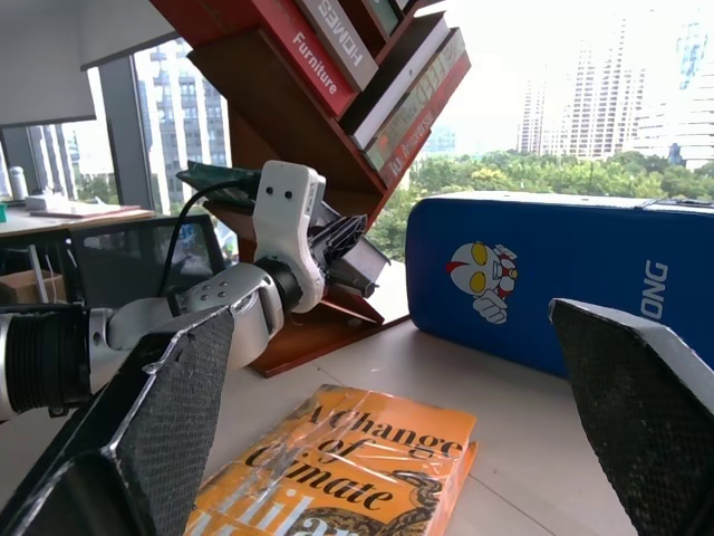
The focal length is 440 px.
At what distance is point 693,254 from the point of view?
31.4 cm

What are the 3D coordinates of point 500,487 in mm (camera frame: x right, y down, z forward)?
(99, 145, 288)

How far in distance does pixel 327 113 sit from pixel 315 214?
0.124 metres

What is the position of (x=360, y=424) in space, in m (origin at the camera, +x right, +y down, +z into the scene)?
(0.008, 0.110, 0.310)

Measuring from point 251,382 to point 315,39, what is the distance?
322 millimetres

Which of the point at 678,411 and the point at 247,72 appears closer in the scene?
the point at 678,411

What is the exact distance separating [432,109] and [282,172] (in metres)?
0.271

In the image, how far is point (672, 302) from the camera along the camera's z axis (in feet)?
1.076

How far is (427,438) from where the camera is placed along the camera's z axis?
29.0 centimetres

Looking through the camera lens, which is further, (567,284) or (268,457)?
(567,284)

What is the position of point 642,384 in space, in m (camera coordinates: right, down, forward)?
(0.047, 0.019, 0.070)

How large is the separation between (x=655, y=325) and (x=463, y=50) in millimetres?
529

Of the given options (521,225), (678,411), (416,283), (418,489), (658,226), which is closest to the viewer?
(678,411)

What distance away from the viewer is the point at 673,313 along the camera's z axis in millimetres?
328

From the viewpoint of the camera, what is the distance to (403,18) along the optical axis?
1.517ft

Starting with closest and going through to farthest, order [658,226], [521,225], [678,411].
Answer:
[678,411]
[658,226]
[521,225]

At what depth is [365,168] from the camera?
0.463 m

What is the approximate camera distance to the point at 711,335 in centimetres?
31.2

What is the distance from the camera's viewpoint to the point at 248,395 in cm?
40.1

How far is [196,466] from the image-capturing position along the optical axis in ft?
0.255

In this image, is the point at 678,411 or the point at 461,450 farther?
the point at 461,450

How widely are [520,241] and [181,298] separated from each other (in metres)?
0.301

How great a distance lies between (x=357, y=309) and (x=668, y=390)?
0.492 m
